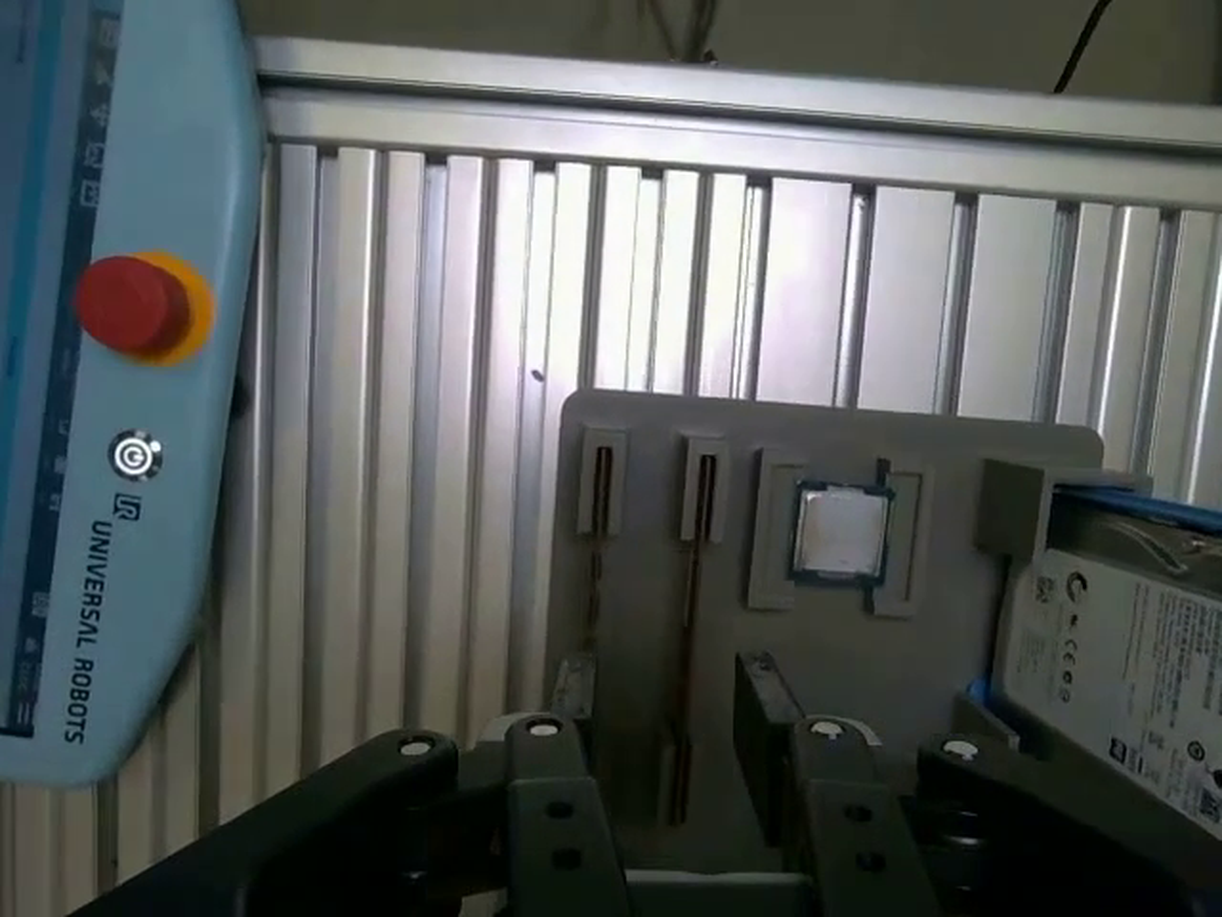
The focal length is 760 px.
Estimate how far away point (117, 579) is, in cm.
25.4
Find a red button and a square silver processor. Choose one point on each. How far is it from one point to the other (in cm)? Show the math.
Red button: pixel (134, 310), depth: about 22.8 cm
Square silver processor: pixel (842, 520), depth: about 27.3 cm
Offset across the image: about 23.9 cm
Depth offset = 27.3 - 22.8 = 4.5 cm
Straight-line distance = sqrt(offset across the image^2 + depth offset^2) = sqrt(23.9^2 + 4.5^2) = 24.3 cm
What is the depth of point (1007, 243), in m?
0.28
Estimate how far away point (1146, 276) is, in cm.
28.4
